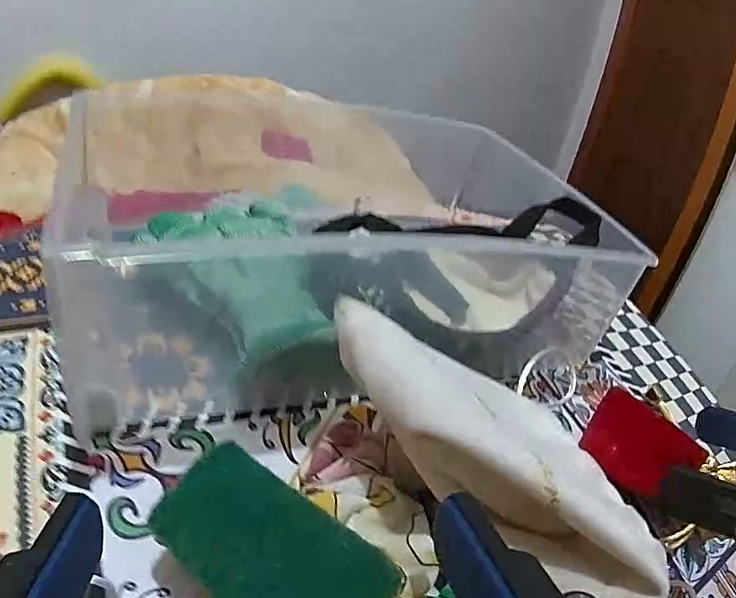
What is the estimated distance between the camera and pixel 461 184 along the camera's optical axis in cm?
35.4

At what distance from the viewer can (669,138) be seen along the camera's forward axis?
180.8 centimetres

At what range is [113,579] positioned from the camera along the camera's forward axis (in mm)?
117

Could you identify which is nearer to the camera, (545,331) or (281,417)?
(281,417)

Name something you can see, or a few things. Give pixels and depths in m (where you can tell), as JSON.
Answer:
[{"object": "clear plastic bin", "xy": [563, 293]}, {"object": "green-and-yellow sponge", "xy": [277, 563], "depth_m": 0.105}, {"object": "green glove", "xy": [269, 293], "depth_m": 0.146}, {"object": "white cloth pouch", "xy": [504, 461], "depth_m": 0.120}]

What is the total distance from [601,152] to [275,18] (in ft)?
4.990

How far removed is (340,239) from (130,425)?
96 mm

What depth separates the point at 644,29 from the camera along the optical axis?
5.933 ft

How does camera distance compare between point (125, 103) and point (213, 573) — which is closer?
point (213, 573)

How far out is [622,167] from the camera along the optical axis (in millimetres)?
2043

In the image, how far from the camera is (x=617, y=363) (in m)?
0.287

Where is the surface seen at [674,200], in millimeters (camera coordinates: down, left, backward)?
(-425, -1256, -1810)

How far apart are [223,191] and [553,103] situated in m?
2.240

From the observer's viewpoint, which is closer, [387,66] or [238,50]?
[238,50]

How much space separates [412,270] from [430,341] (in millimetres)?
42

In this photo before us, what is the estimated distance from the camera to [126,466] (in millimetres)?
149

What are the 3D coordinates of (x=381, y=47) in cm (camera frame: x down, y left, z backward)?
(-86.5, -8.0, -164.2)

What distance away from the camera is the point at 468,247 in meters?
0.168
